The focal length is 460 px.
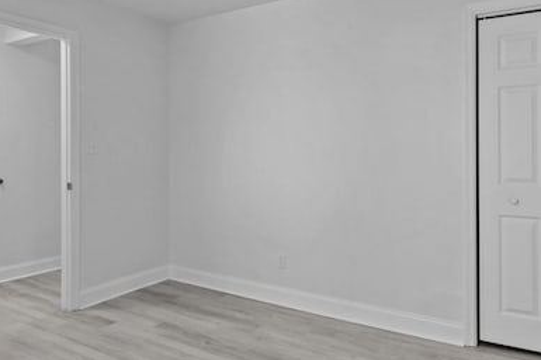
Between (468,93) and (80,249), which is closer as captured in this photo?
(468,93)

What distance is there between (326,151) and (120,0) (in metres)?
2.13

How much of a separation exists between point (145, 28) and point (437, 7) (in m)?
2.60

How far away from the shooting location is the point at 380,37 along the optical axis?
3.28m

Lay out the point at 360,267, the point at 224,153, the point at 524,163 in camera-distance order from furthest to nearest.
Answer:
the point at 224,153
the point at 360,267
the point at 524,163

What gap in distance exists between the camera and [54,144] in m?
4.96

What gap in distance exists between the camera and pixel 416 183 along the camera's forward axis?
3.22 meters

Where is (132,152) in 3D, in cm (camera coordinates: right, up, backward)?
(-126, 26, -417)

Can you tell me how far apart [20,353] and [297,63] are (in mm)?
2802

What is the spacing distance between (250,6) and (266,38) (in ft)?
1.07

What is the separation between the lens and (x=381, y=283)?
3.40 meters

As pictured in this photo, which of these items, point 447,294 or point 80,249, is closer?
point 447,294

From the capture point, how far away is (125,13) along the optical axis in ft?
13.1

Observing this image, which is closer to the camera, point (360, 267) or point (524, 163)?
point (524, 163)

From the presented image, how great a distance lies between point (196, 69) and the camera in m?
4.30

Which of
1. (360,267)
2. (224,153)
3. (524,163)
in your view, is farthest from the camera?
(224,153)

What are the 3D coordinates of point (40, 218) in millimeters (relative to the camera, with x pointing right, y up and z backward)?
(-2441, -401, -4884)

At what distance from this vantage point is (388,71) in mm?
3265

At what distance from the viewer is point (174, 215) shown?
4.56m

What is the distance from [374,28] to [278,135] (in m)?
1.15

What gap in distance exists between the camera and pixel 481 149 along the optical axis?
9.90ft

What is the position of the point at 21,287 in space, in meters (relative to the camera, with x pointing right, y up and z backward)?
(-2.32, -0.99, -4.33)

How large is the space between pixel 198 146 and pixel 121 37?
3.94 ft
